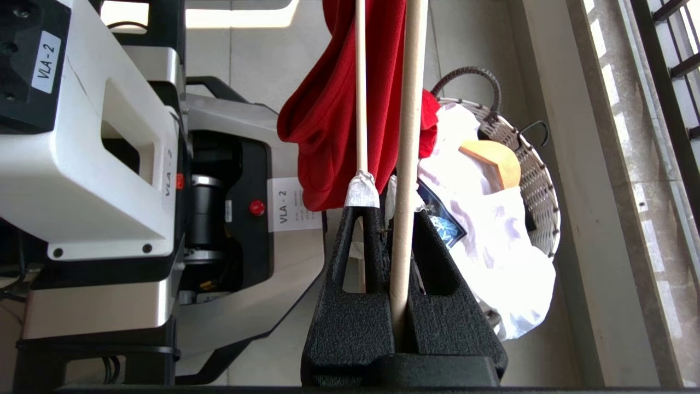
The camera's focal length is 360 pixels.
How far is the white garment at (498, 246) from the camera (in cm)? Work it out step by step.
True size ~ 34.2 cm
Edges: (437, 134), (540, 322)
Size in pixels = sqrt((540 - 437)**2 + (322 - 134)**2) = 214 px
Depth = focal length * true size / size in pixels = 360 * 34.2 / 214 = 57.5 cm
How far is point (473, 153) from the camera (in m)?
0.628
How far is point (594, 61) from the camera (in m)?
0.781
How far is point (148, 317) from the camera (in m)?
0.404
